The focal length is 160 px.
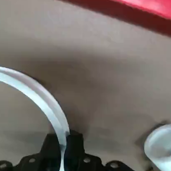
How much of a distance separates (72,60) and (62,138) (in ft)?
0.232

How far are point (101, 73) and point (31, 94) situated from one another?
0.066 meters

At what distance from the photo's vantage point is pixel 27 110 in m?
0.160

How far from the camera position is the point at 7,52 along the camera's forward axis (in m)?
0.144

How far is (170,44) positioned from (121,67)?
0.148 feet

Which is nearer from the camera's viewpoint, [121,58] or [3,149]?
[121,58]

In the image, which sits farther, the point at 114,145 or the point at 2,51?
the point at 114,145

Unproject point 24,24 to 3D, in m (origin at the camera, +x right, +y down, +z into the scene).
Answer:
(-0.053, -0.053, 0.137)

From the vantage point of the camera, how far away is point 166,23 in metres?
0.139

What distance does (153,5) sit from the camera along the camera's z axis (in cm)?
10.9

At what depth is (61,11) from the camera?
135 millimetres

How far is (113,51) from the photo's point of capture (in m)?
0.145

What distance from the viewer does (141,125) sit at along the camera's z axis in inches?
6.56

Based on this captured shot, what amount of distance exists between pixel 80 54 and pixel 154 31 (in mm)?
66

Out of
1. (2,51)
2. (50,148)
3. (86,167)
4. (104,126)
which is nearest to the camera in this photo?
(86,167)

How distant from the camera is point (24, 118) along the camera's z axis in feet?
0.534

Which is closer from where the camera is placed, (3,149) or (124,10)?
(124,10)

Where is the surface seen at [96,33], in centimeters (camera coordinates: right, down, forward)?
(1.0, -4.5, 14.1)

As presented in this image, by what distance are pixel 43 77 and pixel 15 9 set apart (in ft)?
0.206

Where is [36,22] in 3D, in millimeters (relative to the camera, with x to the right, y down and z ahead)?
(-42, -54, 137)

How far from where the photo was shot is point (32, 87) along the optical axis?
13.3 centimetres

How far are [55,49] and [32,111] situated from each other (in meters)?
0.068

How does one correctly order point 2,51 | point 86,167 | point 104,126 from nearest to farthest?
point 86,167, point 2,51, point 104,126
